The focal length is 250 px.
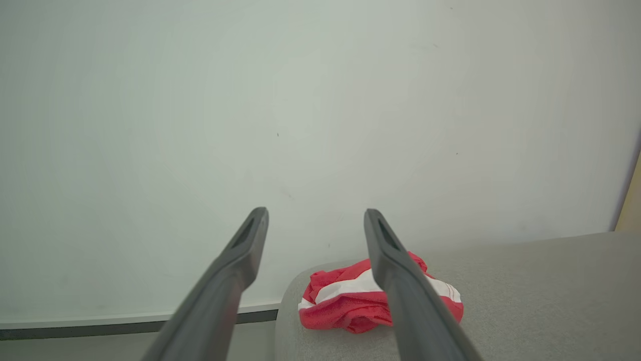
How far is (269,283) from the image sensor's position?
0.78m

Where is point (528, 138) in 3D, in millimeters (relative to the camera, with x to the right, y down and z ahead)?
(678, -201, 775)

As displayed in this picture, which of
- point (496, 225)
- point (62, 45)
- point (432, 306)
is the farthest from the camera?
point (496, 225)

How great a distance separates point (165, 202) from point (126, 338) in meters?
0.45

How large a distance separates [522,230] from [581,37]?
2.131ft

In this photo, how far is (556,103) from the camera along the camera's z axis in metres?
0.75

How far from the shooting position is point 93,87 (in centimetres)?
55.1

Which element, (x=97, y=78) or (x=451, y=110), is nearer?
(x=97, y=78)

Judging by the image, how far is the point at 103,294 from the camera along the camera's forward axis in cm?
69.3

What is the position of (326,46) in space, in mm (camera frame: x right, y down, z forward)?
(16, -389, 614)

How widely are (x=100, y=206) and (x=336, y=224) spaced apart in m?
0.64

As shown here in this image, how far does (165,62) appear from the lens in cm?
56.4

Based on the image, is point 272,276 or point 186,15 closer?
point 186,15

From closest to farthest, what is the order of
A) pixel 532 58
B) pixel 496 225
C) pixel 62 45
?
pixel 62 45 < pixel 532 58 < pixel 496 225

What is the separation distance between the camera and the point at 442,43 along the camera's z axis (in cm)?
64.9

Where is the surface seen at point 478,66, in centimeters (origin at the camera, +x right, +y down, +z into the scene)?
(45.2, -38.0, 68.1)

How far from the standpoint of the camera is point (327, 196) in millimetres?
734

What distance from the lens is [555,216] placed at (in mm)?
905

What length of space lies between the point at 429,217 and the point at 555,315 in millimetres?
500

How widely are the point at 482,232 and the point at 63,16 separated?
51.75 inches

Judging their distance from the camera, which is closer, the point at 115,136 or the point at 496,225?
the point at 115,136

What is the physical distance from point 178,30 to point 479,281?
0.81 m

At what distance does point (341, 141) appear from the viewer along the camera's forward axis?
69.1cm
